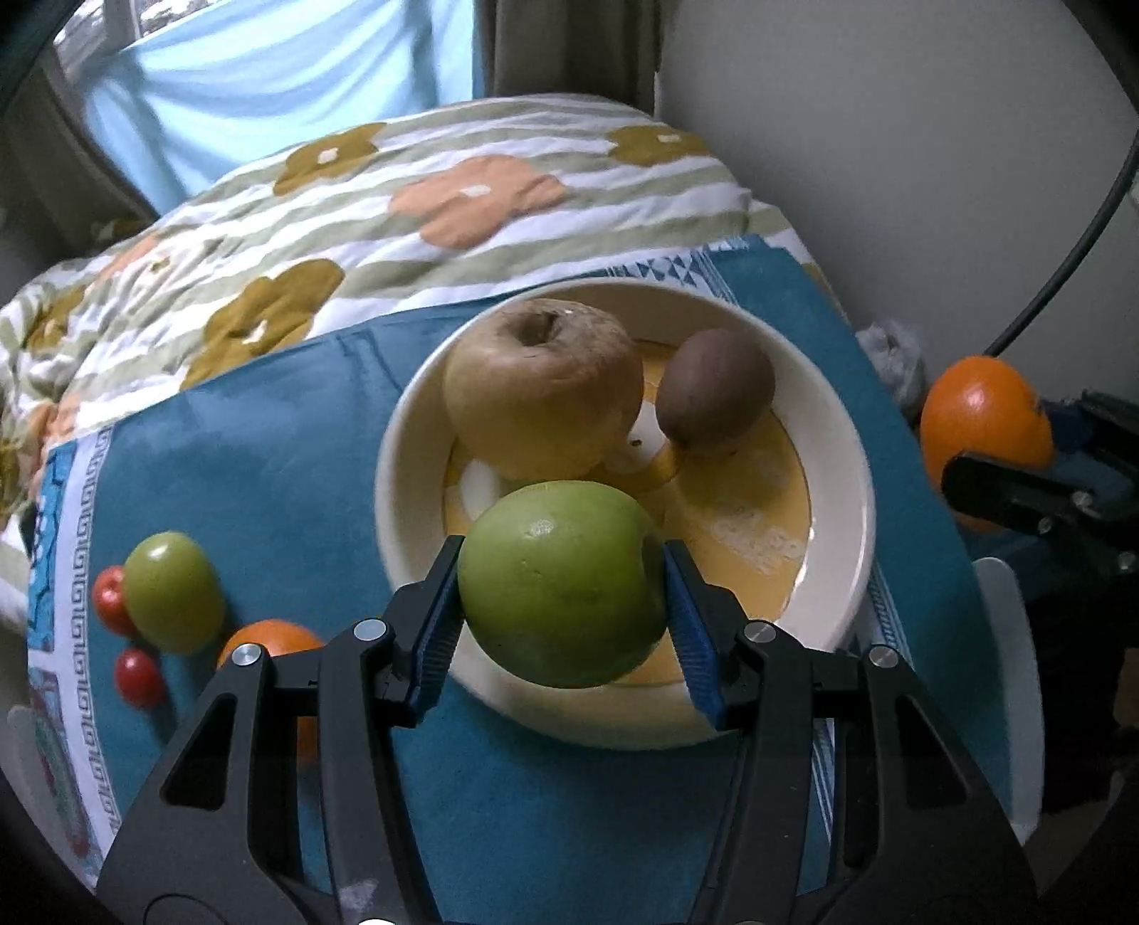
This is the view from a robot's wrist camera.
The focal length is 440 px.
- What's the minimum gripper opening that fits around the kiwi, in meters?
= 0.044
- Does the brownish apple near 543,383 or the kiwi sit farther from the camera?
= kiwi
- What distance is the large green apple near 563,566 from the camera at, in meters?
= 0.087
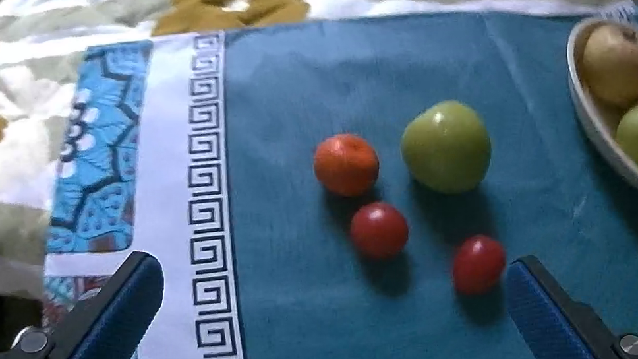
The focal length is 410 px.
- What's the minimum gripper opening that fits around the apple near 445,149, in meters?
= 0.051
- What distance is the bowl from the camera at, in meters?
= 0.250
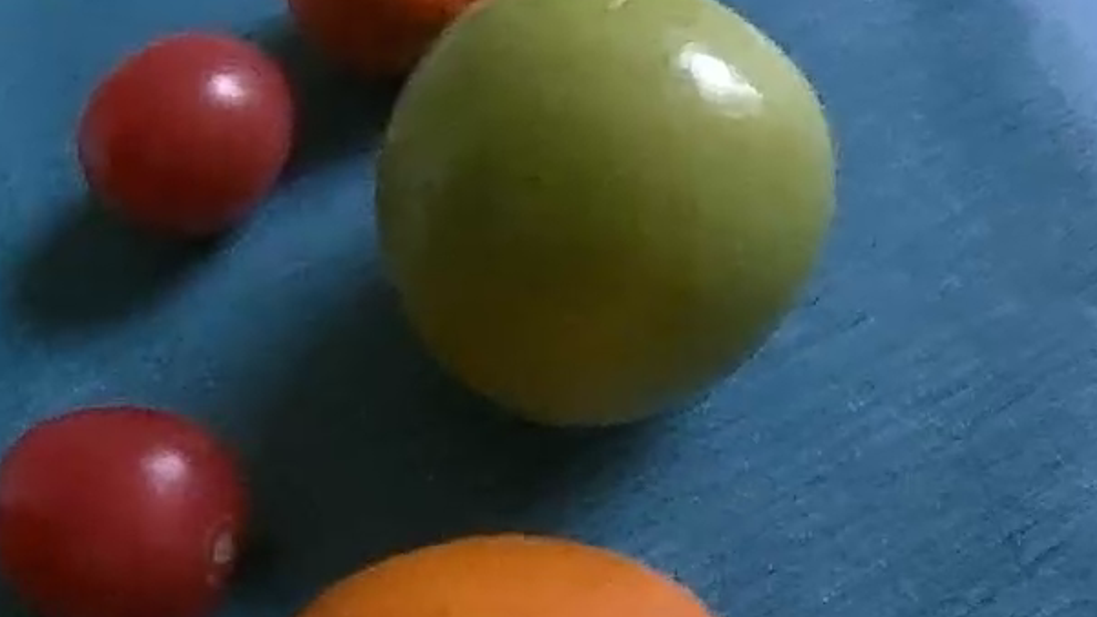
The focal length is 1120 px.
- What's the minimum gripper opening that fits around the smooth green apple near 601,183, in meters?
= 0.050
- What distance is the smooth green apple near 601,183 from the camera at, in meters?
= 0.111
